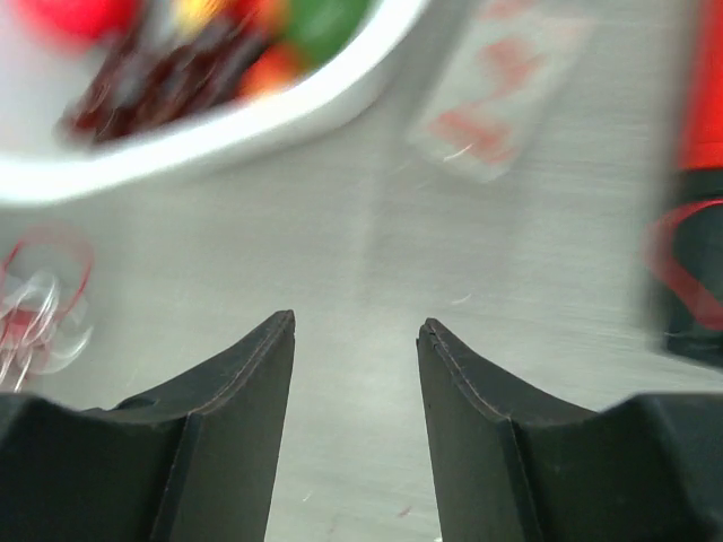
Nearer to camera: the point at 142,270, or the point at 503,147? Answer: point at 503,147
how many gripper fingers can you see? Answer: there are two gripper fingers.
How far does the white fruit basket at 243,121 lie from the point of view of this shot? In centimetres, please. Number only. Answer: 19.3
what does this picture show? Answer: a close, blurry view of a grey surface with a white container of colorful items, a clear packet with red markings, and some red and black things around the edges.
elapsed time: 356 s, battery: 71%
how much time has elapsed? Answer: 356 seconds have elapsed.
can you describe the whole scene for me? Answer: two dark gripper fingers reach in from the bottom over a mostly empty grey surface. a white container with red, yellow, green and dark brown items sits at the top left, with a tangle of red and clear stuff below it. a see-through packet with red markings lies near the top, and something red and black is on the right.
